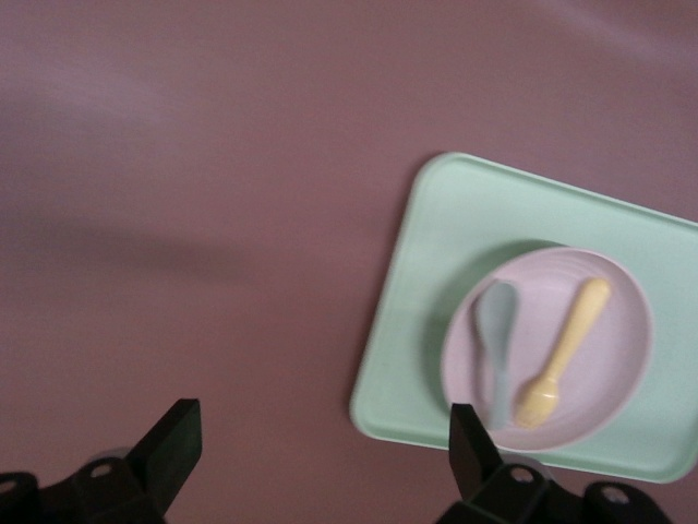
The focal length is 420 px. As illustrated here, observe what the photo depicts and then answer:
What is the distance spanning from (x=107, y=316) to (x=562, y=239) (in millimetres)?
394

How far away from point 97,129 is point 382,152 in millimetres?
214

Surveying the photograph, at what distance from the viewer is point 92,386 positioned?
354 mm

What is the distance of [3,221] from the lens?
0.32 m

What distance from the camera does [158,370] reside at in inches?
14.09

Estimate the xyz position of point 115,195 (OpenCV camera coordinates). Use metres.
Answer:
(-0.182, -0.054, 0.322)

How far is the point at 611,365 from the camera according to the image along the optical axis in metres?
0.41

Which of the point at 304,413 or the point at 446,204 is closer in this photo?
the point at 446,204

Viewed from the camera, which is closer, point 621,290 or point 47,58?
point 47,58

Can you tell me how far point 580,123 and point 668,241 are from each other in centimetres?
14.5

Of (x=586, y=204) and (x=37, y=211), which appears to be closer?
(x=37, y=211)

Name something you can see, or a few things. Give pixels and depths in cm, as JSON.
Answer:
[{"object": "tray", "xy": [436, 284], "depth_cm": 36.9}]

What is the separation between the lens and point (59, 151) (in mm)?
310

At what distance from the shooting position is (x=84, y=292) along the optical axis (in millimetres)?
335

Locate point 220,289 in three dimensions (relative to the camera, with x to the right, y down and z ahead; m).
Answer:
(-0.109, 0.019, 0.349)

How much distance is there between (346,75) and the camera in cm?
32.2

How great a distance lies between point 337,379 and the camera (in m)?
0.38

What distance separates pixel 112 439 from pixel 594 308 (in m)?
0.45
